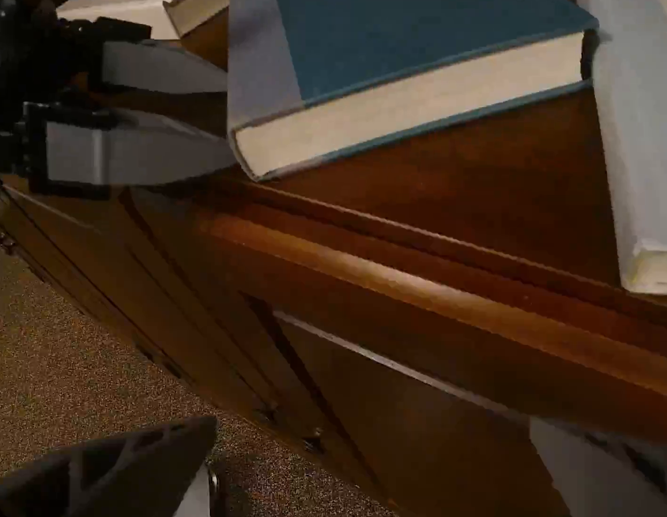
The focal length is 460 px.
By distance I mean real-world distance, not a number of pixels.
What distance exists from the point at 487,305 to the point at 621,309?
42 mm

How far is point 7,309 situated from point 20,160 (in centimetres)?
160.5

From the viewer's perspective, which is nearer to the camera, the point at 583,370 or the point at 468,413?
the point at 583,370

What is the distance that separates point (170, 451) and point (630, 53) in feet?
0.715

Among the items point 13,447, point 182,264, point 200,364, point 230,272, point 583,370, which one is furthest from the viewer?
point 13,447

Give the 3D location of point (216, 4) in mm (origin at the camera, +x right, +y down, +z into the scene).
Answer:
(-99, -213, 382)

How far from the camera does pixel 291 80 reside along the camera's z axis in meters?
0.200

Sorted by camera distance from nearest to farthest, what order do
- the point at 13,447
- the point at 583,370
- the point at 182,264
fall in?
the point at 583,370 → the point at 182,264 → the point at 13,447

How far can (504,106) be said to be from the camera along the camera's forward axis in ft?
0.644

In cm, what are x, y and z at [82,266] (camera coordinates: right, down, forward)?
(-30.5, 0.7, 55.4)

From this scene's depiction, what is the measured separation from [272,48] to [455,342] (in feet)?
0.547

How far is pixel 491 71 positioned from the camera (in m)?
0.186

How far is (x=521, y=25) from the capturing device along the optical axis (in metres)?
0.185

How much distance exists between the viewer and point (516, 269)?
0.487 feet

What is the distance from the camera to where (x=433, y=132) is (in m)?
0.202

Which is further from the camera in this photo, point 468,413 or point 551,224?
point 468,413

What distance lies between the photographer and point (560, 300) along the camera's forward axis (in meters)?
0.141

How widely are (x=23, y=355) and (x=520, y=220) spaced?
60.01 inches

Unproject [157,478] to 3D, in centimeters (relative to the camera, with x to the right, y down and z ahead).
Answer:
(-3.5, 4.2, 8.6)

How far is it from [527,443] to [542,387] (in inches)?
2.55

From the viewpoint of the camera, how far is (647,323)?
0.127m

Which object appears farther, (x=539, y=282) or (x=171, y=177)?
(x=171, y=177)

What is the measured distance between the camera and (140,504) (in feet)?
0.259
